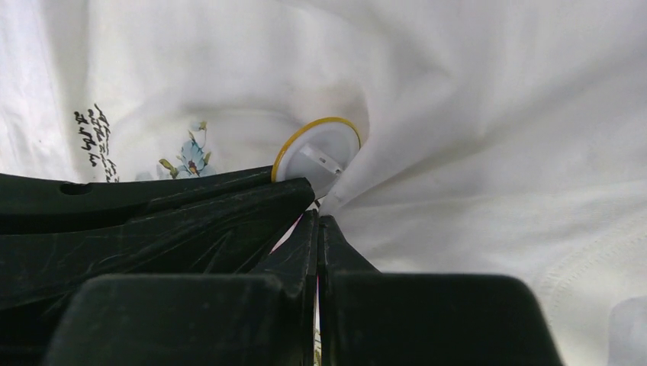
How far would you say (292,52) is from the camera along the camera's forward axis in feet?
0.521

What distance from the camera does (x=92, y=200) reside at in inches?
4.14

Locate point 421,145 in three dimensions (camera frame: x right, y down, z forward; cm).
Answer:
(4.2, -1.7, 14.3)

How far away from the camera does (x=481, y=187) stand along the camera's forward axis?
0.136 meters

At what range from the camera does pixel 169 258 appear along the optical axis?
104 mm

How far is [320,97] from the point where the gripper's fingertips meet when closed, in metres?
0.059

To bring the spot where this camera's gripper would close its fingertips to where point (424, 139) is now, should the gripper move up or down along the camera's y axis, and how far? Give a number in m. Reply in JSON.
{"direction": "up", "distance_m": 0.036}

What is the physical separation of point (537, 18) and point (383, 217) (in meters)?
0.098

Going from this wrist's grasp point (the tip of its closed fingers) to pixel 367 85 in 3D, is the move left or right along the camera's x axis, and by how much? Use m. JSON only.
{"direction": "right", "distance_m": 0.022}

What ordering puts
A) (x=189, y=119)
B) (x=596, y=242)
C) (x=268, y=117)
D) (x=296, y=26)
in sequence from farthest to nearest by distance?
(x=189, y=119) > (x=268, y=117) > (x=296, y=26) > (x=596, y=242)

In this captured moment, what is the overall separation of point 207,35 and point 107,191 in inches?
4.29

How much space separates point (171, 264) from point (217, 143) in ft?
0.352

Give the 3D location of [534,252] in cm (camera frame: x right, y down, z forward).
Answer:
(8.5, 2.8, 13.3)

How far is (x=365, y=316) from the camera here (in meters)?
0.032

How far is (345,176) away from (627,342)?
12.9 cm

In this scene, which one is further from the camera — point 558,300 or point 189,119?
point 189,119

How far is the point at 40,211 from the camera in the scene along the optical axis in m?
0.094

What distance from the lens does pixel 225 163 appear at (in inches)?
7.89

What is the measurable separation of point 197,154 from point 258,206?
0.107 m

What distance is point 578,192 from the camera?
0.121 metres

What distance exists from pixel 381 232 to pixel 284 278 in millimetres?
94

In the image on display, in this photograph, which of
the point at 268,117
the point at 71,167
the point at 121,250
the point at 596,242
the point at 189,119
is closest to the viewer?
the point at 121,250

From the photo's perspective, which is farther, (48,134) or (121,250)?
(48,134)

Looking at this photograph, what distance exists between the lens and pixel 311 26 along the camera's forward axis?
0.494 ft

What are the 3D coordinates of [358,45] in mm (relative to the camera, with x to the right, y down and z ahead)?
(14, -60, 143)

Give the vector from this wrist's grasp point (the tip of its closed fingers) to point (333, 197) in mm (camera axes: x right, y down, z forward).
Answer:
(7, -10, 10)

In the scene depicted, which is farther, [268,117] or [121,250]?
[268,117]
